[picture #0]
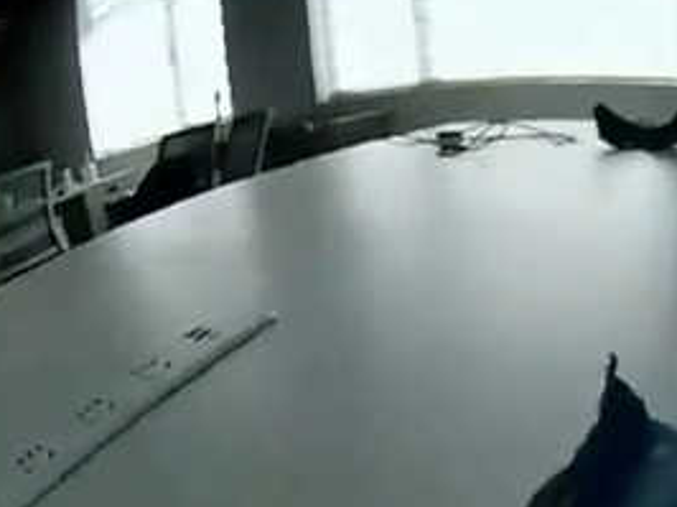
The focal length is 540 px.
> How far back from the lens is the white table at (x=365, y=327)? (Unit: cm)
Around 28.4 cm
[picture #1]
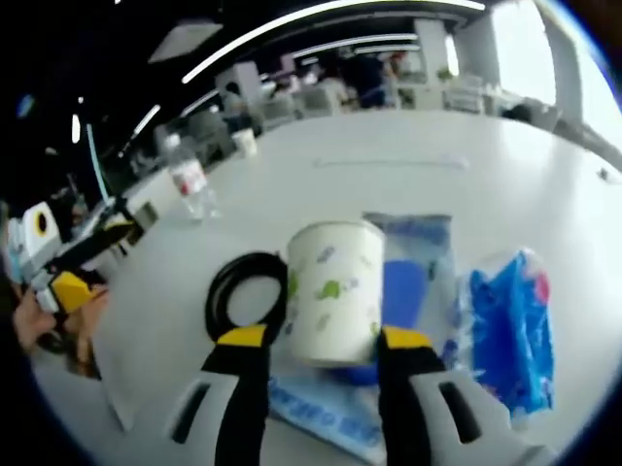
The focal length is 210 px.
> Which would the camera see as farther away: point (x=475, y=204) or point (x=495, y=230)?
Point (x=475, y=204)
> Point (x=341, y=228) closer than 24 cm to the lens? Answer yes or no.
Yes
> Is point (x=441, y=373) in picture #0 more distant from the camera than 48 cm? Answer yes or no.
No
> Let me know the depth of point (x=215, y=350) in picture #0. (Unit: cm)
Around 29.0 cm
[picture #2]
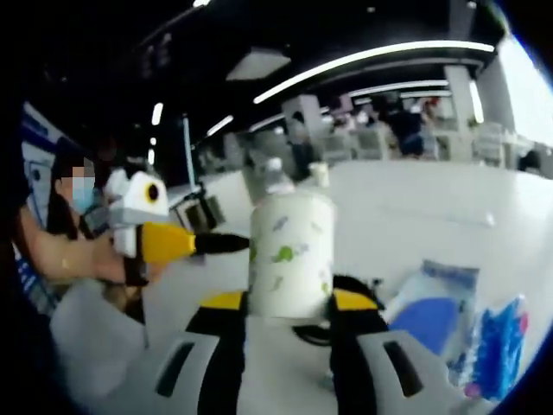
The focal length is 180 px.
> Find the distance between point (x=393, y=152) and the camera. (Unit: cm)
Around 215.5 cm
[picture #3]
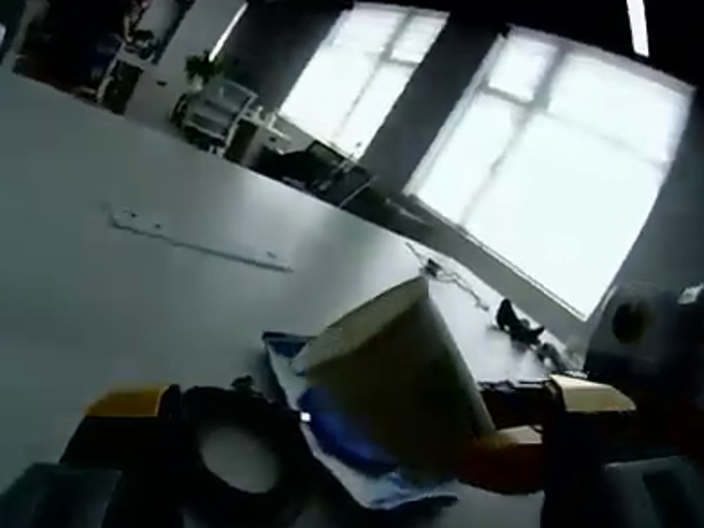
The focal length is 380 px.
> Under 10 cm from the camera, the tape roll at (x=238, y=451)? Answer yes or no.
No
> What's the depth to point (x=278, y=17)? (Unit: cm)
Around 490.2 cm
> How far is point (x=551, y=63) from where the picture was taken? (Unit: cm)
Around 232.7 cm
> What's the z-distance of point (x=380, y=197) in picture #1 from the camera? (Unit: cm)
Around 27.2 cm
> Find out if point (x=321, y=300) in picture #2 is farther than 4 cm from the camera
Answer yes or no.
Yes
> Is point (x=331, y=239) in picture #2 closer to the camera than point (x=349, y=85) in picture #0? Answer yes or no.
Yes
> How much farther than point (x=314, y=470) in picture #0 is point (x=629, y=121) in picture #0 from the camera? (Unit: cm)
Around 69.2 cm
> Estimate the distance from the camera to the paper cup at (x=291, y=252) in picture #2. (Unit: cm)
Around 9.9 cm
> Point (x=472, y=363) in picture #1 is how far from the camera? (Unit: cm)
Around 9.6 cm
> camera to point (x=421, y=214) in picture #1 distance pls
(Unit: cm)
Around 22.8 cm
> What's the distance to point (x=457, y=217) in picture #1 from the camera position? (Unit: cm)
Around 20.8 cm
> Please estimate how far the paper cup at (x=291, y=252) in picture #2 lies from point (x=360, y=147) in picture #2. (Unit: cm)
Around 272.6 cm
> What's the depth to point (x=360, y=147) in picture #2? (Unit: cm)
Around 240.1 cm
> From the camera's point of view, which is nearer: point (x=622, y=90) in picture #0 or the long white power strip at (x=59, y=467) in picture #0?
The long white power strip at (x=59, y=467) in picture #0
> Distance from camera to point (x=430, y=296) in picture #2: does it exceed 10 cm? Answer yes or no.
Yes
